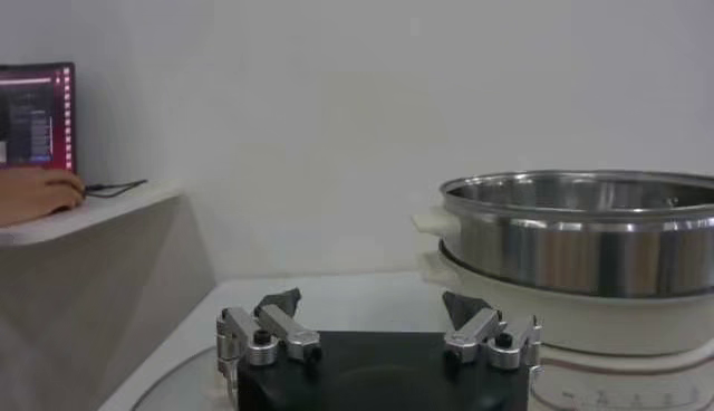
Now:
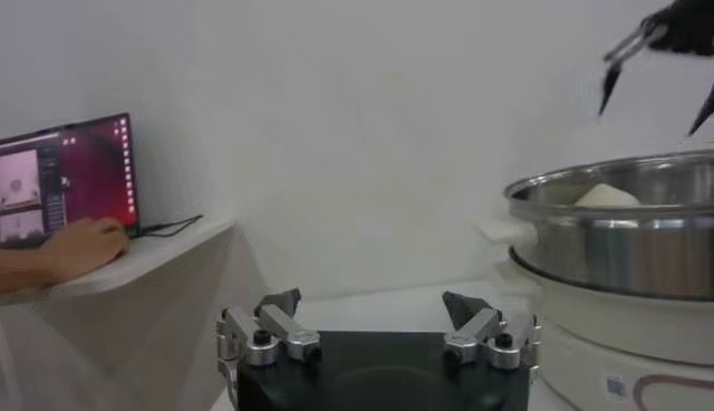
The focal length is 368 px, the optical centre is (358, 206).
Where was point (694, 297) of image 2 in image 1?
[582, 293]
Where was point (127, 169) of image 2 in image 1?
[67, 122]
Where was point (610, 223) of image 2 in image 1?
[525, 223]
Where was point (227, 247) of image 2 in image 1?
[170, 215]
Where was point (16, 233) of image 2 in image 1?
out of view
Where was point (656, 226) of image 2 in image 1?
[560, 227]
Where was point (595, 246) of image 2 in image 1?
[510, 242]
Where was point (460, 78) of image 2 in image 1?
[420, 74]
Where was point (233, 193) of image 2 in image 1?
[183, 161]
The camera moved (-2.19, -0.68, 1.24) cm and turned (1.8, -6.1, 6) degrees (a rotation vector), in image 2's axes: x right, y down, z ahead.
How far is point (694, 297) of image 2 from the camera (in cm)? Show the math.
Same point in image 1: (582, 293)
Lens distortion: small
With the camera's turn undone = (582, 293) rotated by (-1.8, 6.1, -6) degrees = (651, 284)
Shift in x = 651 − 694 = -43 px
Pixels from centre = 651 − 358 = 293 px
Depth = (focal length × move right − pixels from centre × move ahead) / shift = (368 × (-2.19) − 293 × 1.24) / (-43) = (-805.92 − 363.32) / (-43) = -1169.24 / (-43) = 27.2 cm
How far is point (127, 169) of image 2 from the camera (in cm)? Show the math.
Same point in image 1: (67, 122)
Lens distortion: small
With the camera's turn undone = (67, 122) rotated by (-1.8, 6.1, -6) degrees = (121, 166)
Shift in x = 121 − 127 = -6 px, too small to triangulate
Depth ≈ 74.2 cm
